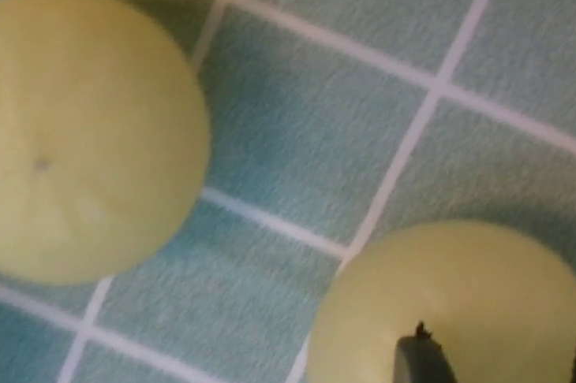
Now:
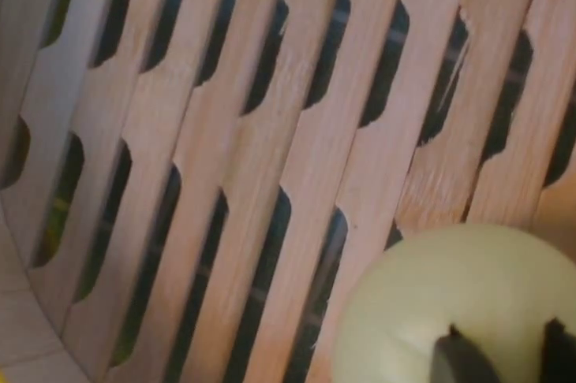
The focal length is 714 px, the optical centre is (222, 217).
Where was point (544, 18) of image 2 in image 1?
out of view
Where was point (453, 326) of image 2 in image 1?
moved
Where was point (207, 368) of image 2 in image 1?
out of view
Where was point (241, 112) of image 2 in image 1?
out of view
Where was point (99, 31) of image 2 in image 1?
out of view
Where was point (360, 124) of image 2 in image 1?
out of view
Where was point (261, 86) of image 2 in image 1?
out of view
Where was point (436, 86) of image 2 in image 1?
out of view
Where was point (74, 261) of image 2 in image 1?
out of view
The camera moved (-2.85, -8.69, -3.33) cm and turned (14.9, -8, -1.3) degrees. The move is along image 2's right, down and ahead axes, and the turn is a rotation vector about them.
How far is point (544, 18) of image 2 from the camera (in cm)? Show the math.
In image 1: out of view, so can't triangulate
Estimated depth ≈ 16.1 cm
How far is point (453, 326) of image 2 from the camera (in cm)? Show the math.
In image 1: it moved, so can't triangulate
Estimated depth ≈ 11.7 cm
